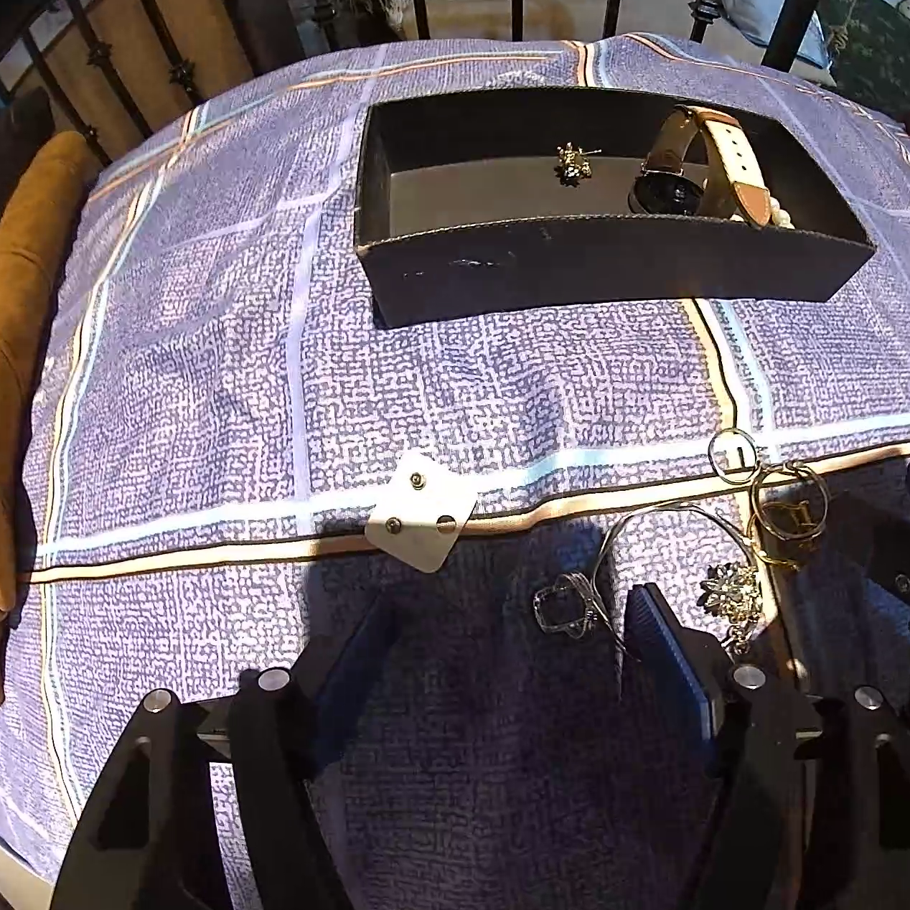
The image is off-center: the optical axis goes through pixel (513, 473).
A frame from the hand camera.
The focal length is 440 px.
> Relative to the camera, where is the white earring card? Axes are x forward, y right, z down; units are m.
[0.125, -0.027, 0.012]
> From the gripper camera's point of view, where exactly is the silver ornament? Please answer with x, y, z in m using the axes x forward, y right, z down.
[0.119, 0.013, 0.037]
> so where's the small gold brooch relative to the camera? x, y, z please, in m, axes x forward, y right, z down.
[0.161, 0.027, -0.142]
